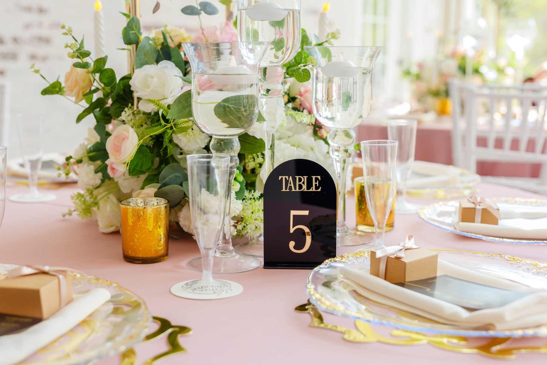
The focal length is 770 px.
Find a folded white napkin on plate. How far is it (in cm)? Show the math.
Position in the image: (432, 175)
Edge pixels: (410, 176), (459, 173)
Size in the image = sqrt((459 - 410)**2 + (176 - 173)**2) = 49 px
True size ~ 10.0 cm
Depth = focal length * true size / size in the image = 770 * 10.0 / 49 = 157.1 cm
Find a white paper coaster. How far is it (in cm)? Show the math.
Position in the image: (204, 290)
Edge pixels: (171, 291), (242, 289)
Size in the image = sqrt((242 - 171)**2 + (291 - 289)**2) = 71 px
True size ~ 8.3 cm
Depth = focal length * true size / size in the image = 770 * 8.3 / 71 = 90.0 cm
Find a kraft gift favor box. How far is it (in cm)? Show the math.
Position in the image: (406, 266)
Edge pixels: (370, 269), (436, 263)
Size in the image = sqrt((436 - 370)**2 + (269 - 263)**2) = 66 px
True size ~ 7.5 cm
Depth = focal length * true size / size in the image = 770 * 7.5 / 66 = 87.5 cm
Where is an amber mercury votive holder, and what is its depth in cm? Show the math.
Position in the image: (145, 229)
Edge pixels: (144, 197), (145, 263)
Size in the image = sqrt((145 - 144)**2 + (263 - 197)**2) = 66 px
True size ~ 8.5 cm
Depth = focal length * true size / size in the image = 770 * 8.5 / 66 = 99.2 cm
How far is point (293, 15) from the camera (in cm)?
101.0
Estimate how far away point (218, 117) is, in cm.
94.0
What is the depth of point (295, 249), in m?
0.98
